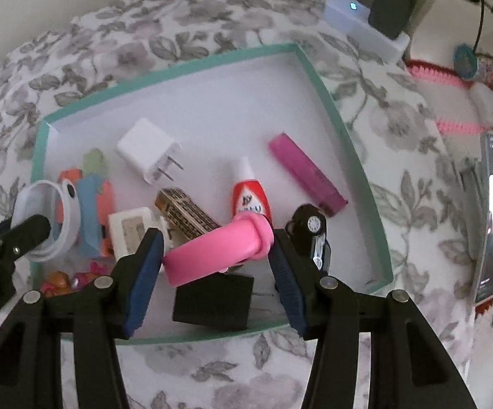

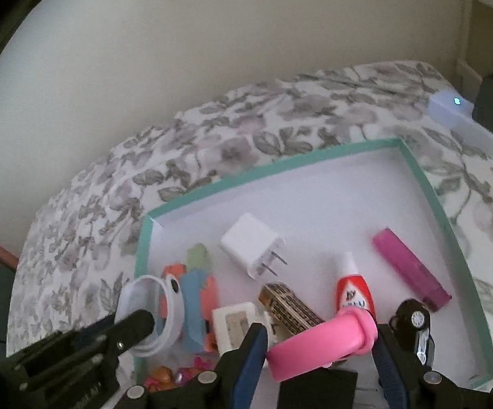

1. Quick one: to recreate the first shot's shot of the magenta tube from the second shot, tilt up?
no
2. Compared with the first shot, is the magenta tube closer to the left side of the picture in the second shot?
no
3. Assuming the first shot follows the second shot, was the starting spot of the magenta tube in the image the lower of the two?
yes
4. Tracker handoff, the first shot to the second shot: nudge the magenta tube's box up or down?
down
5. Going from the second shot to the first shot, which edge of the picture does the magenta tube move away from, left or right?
right
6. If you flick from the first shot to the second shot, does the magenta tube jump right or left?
right
